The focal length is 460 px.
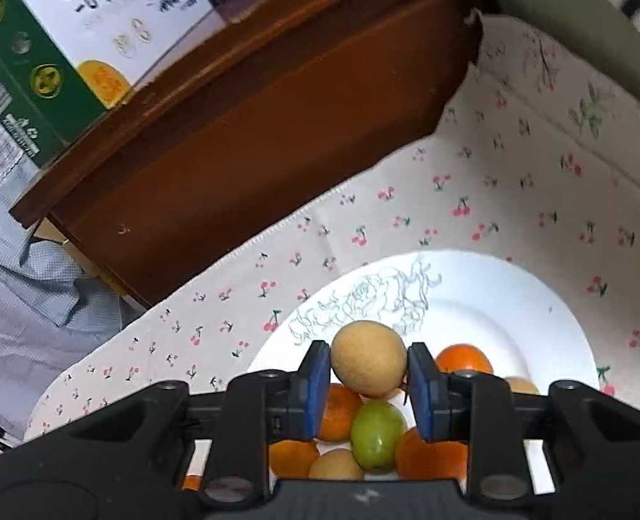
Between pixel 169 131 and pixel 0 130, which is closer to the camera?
pixel 169 131

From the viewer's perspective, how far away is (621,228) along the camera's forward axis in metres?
0.21

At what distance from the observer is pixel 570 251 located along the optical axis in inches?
9.15

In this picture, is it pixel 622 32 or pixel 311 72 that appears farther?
pixel 311 72

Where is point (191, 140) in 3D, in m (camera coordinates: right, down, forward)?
(-0.111, -0.101, 0.379)

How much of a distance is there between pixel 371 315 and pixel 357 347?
0.441ft

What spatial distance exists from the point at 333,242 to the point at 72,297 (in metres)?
0.51

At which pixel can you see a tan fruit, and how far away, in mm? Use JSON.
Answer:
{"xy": [369, 356], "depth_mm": 142}

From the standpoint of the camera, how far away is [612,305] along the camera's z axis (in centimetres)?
19.9

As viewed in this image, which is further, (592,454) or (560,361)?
(560,361)

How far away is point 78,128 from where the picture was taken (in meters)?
0.35

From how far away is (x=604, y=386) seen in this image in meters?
0.18

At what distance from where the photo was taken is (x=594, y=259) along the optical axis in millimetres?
219

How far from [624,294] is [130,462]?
0.740 feet

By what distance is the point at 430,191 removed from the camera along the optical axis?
33.1 centimetres

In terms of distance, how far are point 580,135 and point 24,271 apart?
2.248 feet

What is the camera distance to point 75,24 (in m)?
0.32

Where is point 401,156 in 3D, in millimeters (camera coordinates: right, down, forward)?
(64, -82, 358)
